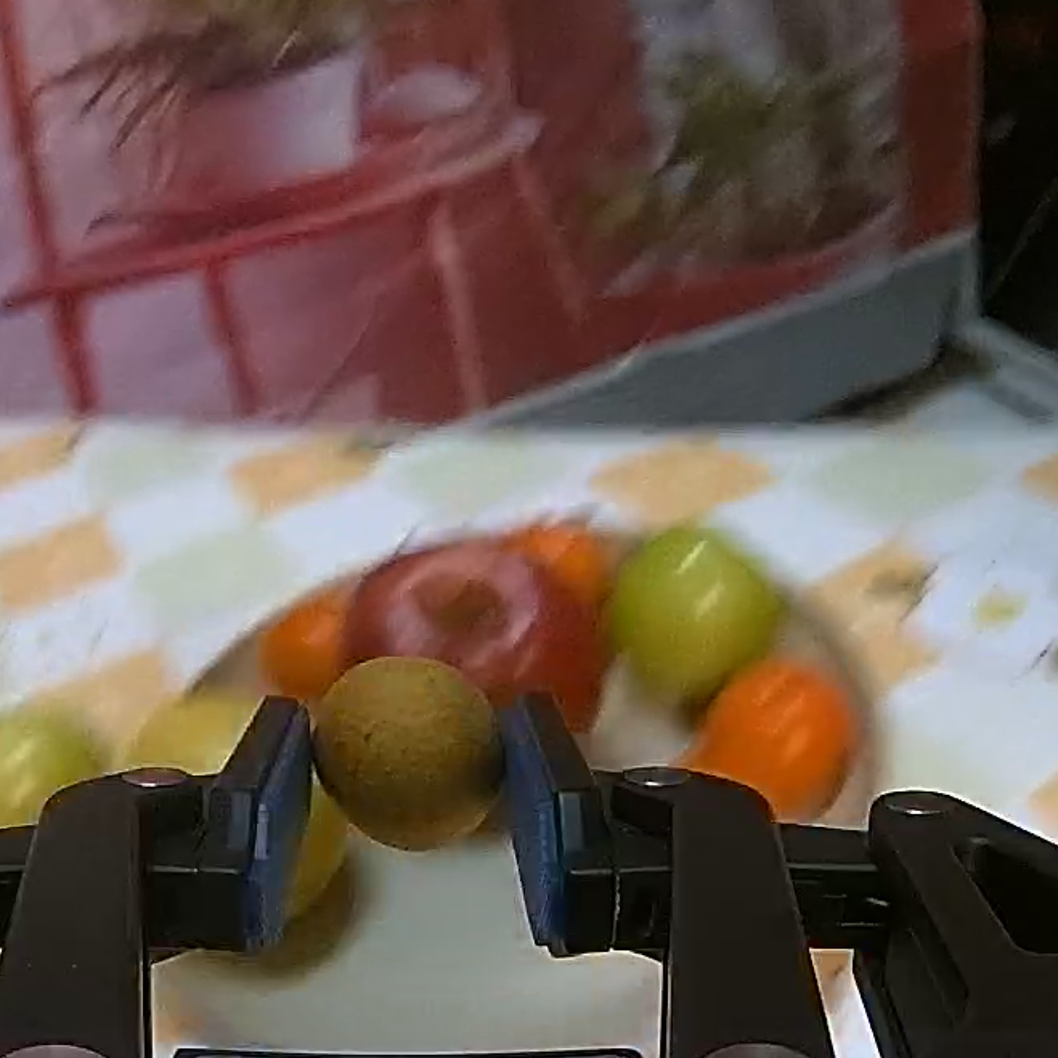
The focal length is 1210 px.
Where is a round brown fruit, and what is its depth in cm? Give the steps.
Location: (408, 752)
Endpoints: (392, 658), (427, 850)
Apparent span = sqrt((427 - 392)^2 + (850 - 658)^2) = 195 px
True span ≈ 2.3 cm
Distance = focal length * true span / apparent span = 1210 * 2.3 / 195 = 14.3 cm
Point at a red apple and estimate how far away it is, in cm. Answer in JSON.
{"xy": [472, 615], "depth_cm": 29.6}
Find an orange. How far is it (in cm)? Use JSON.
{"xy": [769, 731], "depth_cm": 27.5}
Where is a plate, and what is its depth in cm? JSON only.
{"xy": [850, 663], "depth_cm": 29.1}
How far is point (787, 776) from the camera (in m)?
0.268
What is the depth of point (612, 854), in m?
0.099
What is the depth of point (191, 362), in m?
0.984
